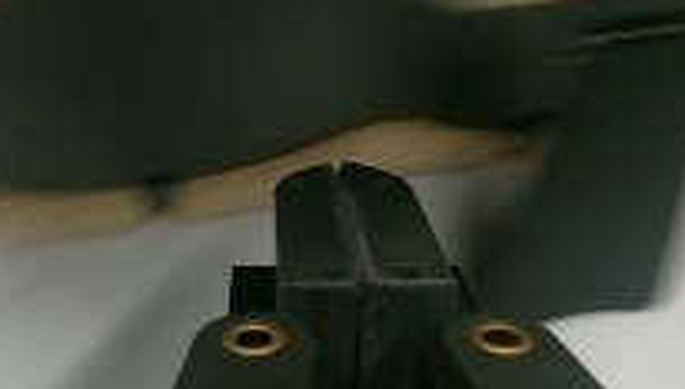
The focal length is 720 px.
Prompt: depth from camera for the spot at (576, 334)
Response: It's about 184 mm away.

Prompt: Distance from camera: which is greater, the spot at (660, 347) or the spot at (443, 280)?
Response: Farther: the spot at (660, 347)

Prompt: So how far away from us is the spot at (423, 277) in this picture?
Response: About 83 mm from the camera.

Prompt: Which is farther out, the spot at (320, 324) or the spot at (583, 330)?
Response: I think the spot at (583, 330).

